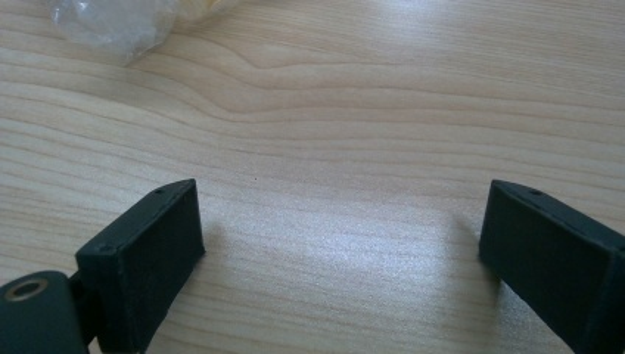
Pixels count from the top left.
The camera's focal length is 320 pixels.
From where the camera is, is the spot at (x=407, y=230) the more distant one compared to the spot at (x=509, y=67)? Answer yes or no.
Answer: no
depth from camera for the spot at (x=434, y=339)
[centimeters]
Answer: Looks like 8.8cm.
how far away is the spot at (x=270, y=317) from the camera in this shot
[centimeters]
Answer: About 9.1cm from the camera.
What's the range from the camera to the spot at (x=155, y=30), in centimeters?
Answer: It's roughly 14.6cm from the lens.
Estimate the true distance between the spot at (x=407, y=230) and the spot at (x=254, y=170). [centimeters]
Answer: About 5.5cm, straight-line.
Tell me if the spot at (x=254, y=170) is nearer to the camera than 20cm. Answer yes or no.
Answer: yes
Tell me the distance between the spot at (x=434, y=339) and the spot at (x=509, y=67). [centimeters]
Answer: approx 11.4cm
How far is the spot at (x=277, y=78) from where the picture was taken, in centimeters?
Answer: Looks like 13.2cm.
